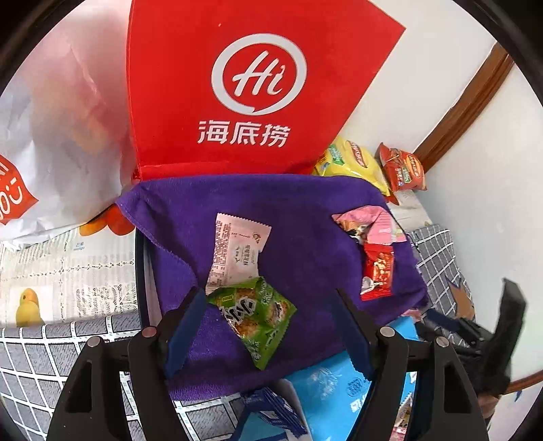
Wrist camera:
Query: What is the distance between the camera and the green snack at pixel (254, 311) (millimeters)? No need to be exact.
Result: 142mm.
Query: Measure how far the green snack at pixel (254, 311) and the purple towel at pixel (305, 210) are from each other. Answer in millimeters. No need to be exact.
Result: 168mm.
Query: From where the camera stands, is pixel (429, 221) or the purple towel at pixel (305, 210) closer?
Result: The purple towel at pixel (305, 210).
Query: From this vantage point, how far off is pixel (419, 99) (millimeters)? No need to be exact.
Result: 304mm.
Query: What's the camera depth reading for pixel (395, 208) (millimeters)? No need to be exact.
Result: 378mm.
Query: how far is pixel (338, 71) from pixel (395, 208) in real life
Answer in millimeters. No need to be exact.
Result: 325mm.
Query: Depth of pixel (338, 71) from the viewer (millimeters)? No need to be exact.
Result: 142mm.
